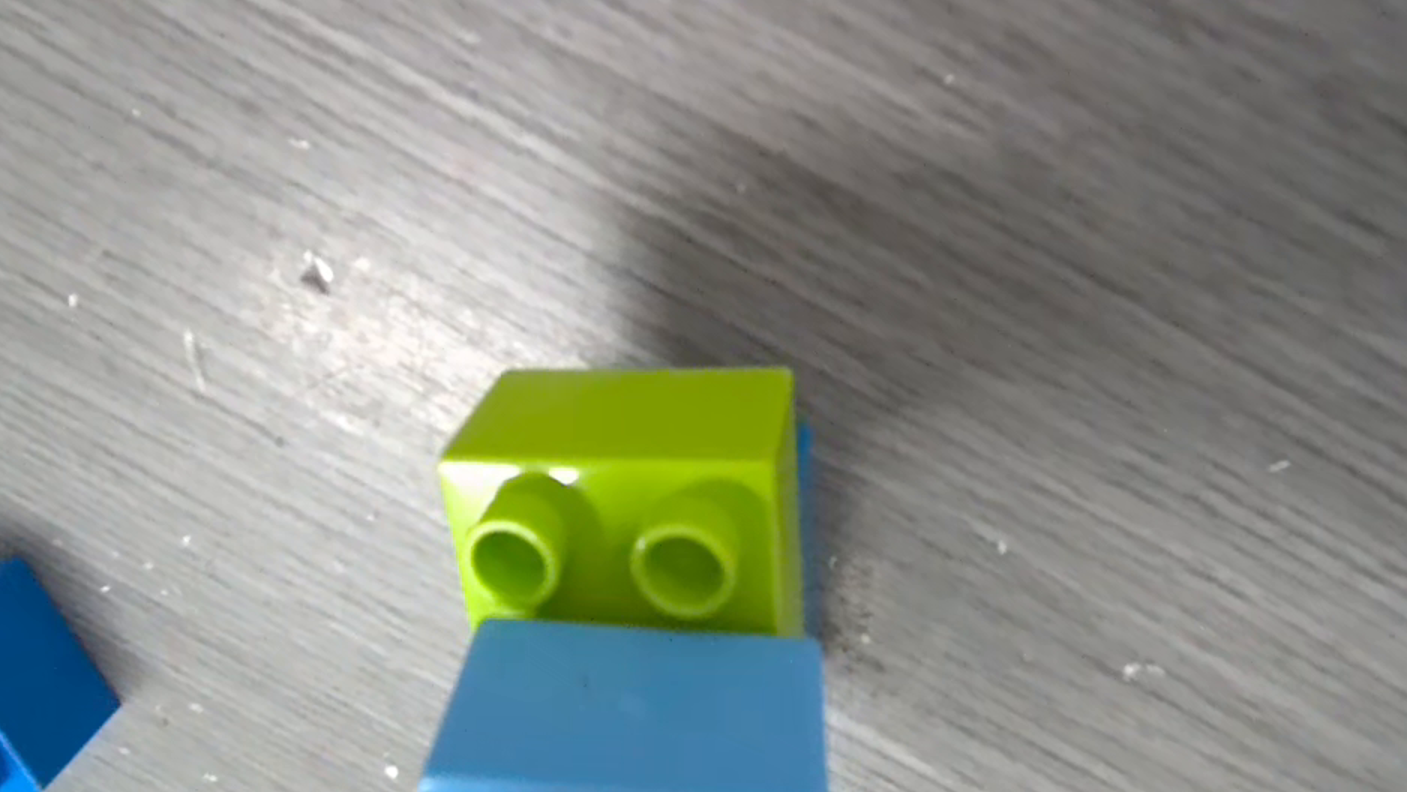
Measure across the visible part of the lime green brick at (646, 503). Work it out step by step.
True span ≈ 3.1 cm
Edges: (446, 506), (796, 502)
Span in the image = √((796 - 446)² + (506 - 502)²) = 350 px
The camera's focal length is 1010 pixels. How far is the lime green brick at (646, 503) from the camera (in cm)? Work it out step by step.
Depth = focal length × true span / span in the image = 1010 × 3.1 / 350 = 8.9 cm
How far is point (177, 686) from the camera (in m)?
0.17
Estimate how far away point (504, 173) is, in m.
0.12
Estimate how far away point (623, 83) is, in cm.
11.4
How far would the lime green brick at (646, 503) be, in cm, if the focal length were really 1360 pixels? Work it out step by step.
Depth = focal length × true span / span in the image = 1360 × 3.1 / 350 = 12.0 cm
